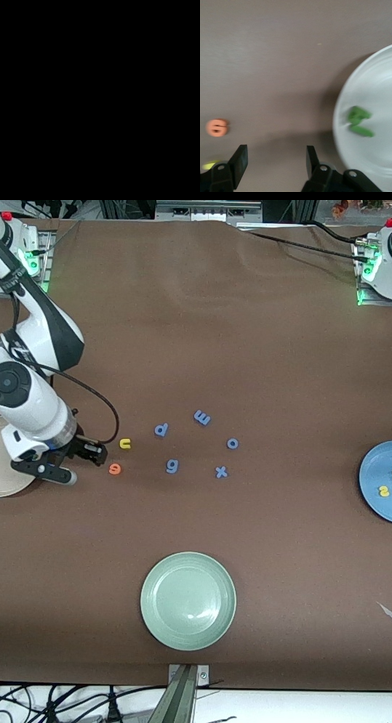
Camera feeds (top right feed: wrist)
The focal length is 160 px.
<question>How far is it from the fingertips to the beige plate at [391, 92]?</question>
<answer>17.1cm</answer>
